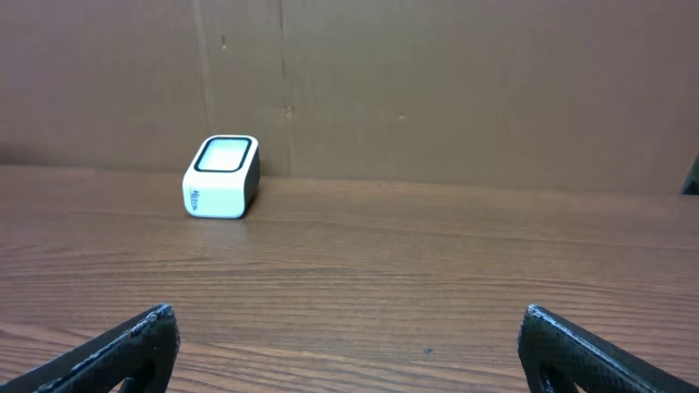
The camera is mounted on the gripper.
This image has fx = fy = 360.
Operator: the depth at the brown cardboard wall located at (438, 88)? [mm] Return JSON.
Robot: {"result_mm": 567}
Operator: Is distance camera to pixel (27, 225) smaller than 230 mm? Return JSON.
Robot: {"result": false}
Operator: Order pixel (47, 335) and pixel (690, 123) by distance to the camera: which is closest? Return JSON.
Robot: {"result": "pixel (47, 335)"}
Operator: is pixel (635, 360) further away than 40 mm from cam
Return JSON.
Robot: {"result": true}
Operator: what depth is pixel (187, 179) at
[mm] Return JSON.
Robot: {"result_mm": 496}
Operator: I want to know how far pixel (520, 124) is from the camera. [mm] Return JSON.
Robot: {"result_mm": 574}
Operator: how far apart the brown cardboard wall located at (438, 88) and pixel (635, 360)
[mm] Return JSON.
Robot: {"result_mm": 550}
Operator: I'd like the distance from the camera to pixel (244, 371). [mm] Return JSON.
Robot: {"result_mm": 287}
